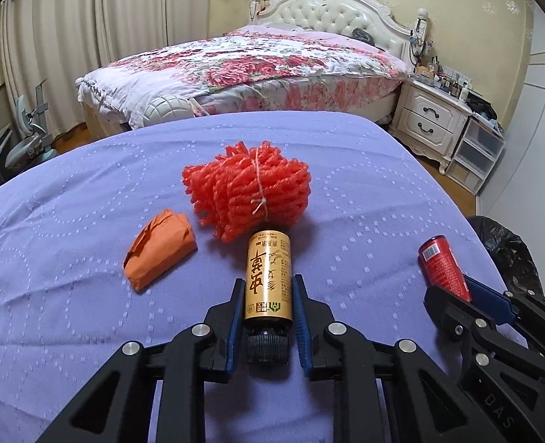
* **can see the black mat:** Nope.
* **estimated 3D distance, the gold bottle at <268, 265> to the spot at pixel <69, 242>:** 17 centimetres.
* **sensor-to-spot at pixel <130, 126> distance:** 36 centimetres.
